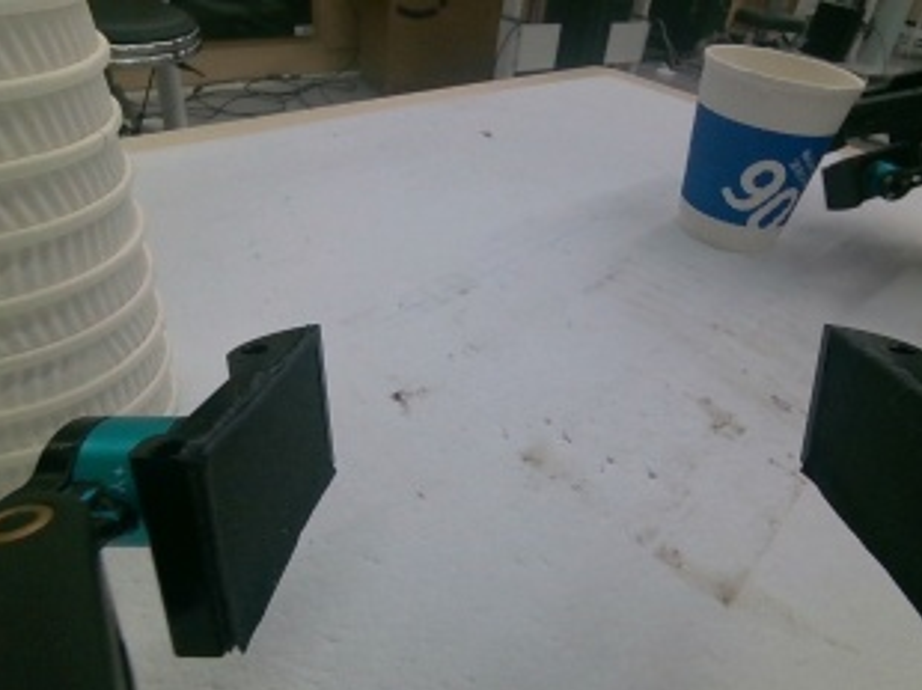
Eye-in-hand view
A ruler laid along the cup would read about 11cm.
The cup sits 30cm from the camera.
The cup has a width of 6cm.
